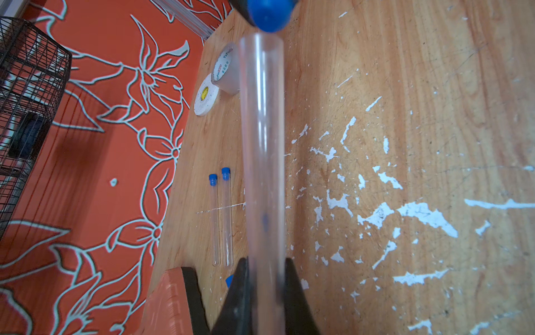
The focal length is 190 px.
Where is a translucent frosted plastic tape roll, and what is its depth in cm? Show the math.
Pixel: (225, 73)
Opposite edges: (225, 46), (225, 91)
Size in the image = 91 − 46 = 45 px
Actual size ≈ 9.7 cm
Distance = focal length × actual size ÷ size in the image = 190 × 9.7 ÷ 45 = 41.0 cm
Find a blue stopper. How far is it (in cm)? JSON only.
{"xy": [225, 171], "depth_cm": 34.9}
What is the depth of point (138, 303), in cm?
50.4
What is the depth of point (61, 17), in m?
0.458
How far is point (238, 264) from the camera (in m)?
0.076
